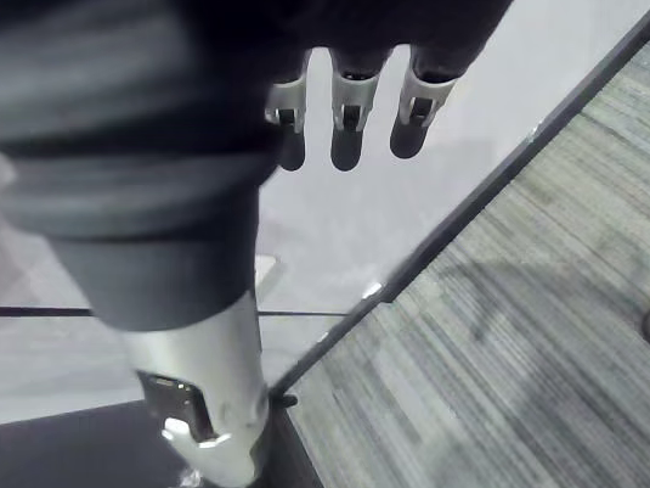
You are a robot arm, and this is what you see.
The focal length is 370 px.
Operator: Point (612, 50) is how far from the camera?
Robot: 57.2 centimetres
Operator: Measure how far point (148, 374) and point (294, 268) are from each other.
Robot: 39.5 centimetres
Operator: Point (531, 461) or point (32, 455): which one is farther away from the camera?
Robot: Point (531, 461)
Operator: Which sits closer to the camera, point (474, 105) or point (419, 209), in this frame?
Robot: Point (474, 105)
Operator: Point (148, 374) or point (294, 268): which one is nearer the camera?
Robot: Point (148, 374)
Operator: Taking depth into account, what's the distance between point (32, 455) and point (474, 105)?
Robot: 69.7 centimetres
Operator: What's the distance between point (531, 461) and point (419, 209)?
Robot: 42.1 centimetres
